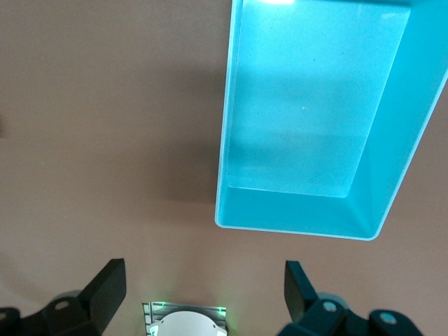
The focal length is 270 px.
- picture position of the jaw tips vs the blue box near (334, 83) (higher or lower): Lower.
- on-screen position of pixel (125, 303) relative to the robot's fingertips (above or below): Below.
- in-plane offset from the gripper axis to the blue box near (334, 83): Right: 173 millimetres; up: 157 millimetres.
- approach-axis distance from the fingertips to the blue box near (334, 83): 248 millimetres.
